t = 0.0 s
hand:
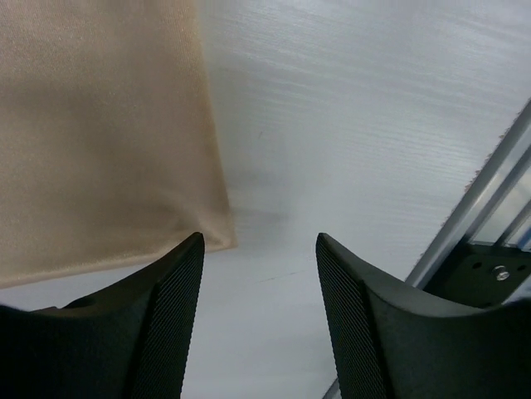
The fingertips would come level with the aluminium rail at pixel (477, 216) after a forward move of 38 millimetres.
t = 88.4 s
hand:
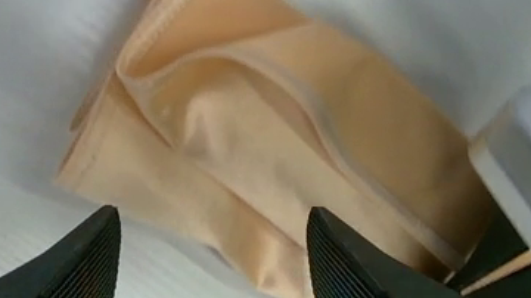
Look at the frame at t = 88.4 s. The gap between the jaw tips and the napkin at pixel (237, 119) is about 72 millimetres.
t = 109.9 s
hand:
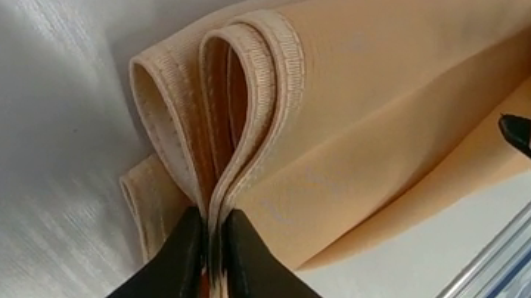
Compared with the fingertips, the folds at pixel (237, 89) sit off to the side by 7 millimetres to the right.
